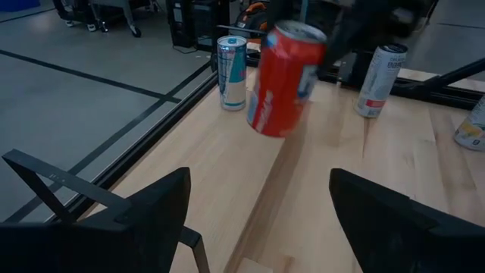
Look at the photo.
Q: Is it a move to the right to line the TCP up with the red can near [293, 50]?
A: yes
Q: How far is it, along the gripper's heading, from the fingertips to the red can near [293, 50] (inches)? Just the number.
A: 5.9
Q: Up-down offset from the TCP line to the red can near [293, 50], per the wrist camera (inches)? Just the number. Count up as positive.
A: +2.2
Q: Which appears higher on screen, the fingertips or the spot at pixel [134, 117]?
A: the spot at pixel [134, 117]
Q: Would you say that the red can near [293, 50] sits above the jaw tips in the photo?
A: yes
